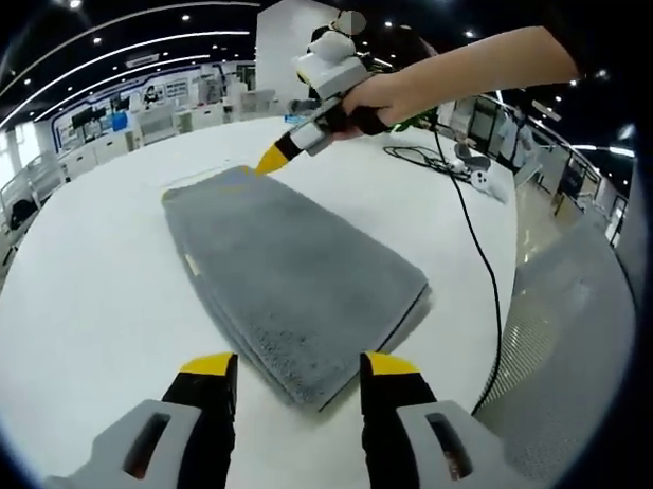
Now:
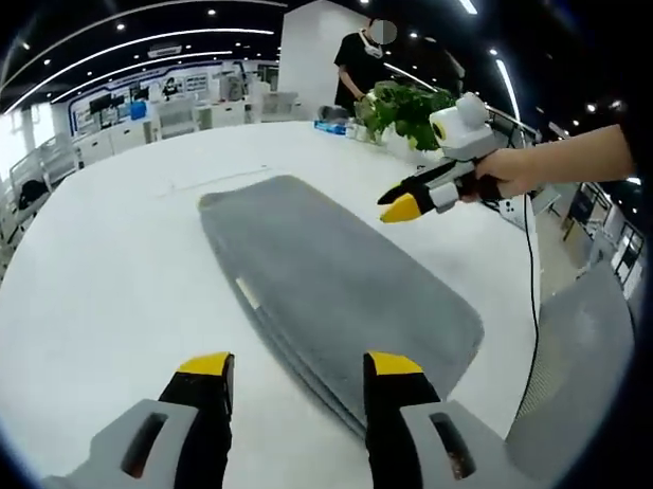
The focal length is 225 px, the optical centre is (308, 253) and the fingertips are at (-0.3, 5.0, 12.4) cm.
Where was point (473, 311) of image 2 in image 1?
[420, 272]
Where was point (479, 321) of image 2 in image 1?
[424, 278]
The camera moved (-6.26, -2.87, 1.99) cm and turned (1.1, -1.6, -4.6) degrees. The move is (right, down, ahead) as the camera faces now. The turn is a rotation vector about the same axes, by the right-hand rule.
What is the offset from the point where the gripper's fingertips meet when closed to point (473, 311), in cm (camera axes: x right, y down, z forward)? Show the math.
Match in image 1: (420, 272)
Lens distortion: too large to triangulate
Estimated depth ≈ 20.4 cm
Right of the camera ≈ 19.3 cm
Down from the camera ≈ 6.8 cm
Offset = (right, down, depth) - fingertips = (19.3, 6.8, 20.4) - (-0.3, 5.0, 12.4) = (19.6, 1.8, 8.0) cm
Between the fingers? no
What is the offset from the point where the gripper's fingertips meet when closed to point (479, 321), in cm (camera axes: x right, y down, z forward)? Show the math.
Match in image 1: (424, 278)
Lens distortion: too large to triangulate
Estimated depth ≈ 19.3 cm
Right of the camera ≈ 19.6 cm
Down from the camera ≈ 7.8 cm
Offset = (right, down, depth) - fingertips = (19.6, 7.8, 19.3) - (-0.3, 5.0, 12.4) = (19.9, 2.8, 6.9) cm
Between the fingers? no
